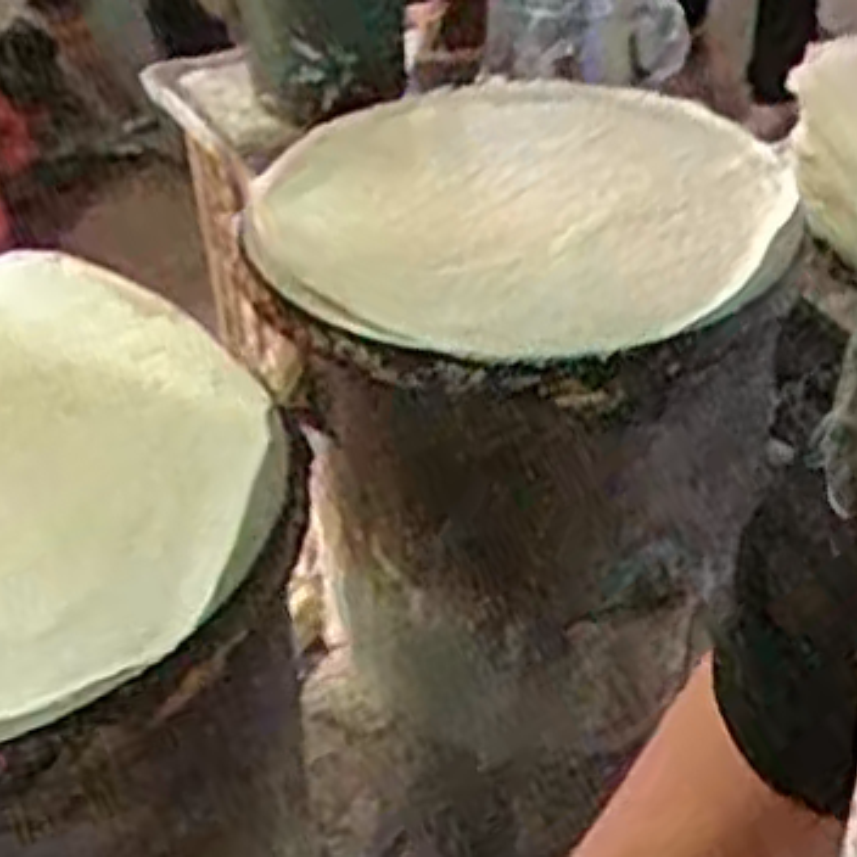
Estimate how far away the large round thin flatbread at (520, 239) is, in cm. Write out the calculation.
Edges: (244, 215), (796, 215)
Real size: about 38.9 cm
Size in the image = 796 - 244 = 552 px
Focal length: about 1460 px
Depth = focal length * real size / size in the image = 1460 * 38.9 / 552 = 102.9 cm
